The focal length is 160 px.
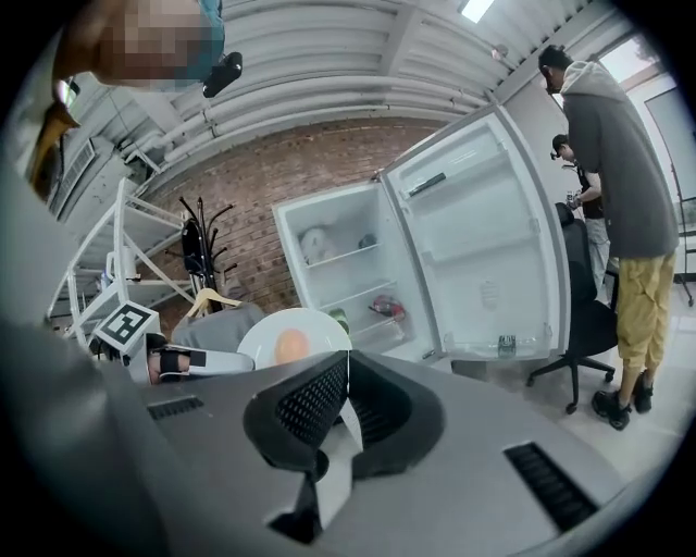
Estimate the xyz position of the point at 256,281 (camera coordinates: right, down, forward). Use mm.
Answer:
(-656, 38, 1070)

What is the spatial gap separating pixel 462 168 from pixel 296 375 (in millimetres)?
617

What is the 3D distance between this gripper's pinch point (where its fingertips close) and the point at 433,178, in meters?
0.530

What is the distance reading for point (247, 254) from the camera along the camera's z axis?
1.065 metres

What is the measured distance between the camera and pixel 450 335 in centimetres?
56.0

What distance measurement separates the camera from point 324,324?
0.749 feet

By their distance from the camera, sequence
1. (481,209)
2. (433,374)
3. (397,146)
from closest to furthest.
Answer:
(433,374) < (481,209) < (397,146)

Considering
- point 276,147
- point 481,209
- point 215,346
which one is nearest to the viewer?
point 481,209

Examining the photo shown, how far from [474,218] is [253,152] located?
1.616m

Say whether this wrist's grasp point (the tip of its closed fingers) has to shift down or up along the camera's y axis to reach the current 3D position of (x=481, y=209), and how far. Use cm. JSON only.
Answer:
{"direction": "up", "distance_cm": 24.9}

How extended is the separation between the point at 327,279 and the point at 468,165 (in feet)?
2.906

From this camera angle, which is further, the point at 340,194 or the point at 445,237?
the point at 340,194

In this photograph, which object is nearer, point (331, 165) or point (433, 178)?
point (433, 178)

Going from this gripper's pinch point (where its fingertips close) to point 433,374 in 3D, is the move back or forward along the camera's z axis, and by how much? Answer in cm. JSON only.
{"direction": "back", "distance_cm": 3.5}

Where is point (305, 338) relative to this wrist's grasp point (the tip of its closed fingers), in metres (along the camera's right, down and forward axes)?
(-0.049, 0.026, 0.090)

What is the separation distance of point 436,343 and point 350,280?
24.22 inches

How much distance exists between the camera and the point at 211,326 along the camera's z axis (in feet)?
1.875

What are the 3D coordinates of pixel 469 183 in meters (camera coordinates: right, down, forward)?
(0.359, -0.277, 0.391)

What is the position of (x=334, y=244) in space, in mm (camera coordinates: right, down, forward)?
(-88, -186, 957)

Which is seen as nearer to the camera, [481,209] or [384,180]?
[481,209]

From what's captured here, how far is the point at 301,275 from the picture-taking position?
0.593m

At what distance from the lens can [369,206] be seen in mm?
790

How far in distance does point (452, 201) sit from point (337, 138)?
4.286 feet

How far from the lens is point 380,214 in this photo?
2.427ft

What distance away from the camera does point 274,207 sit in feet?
1.918

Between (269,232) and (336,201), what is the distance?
0.675 metres

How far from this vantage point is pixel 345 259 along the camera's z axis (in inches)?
40.97
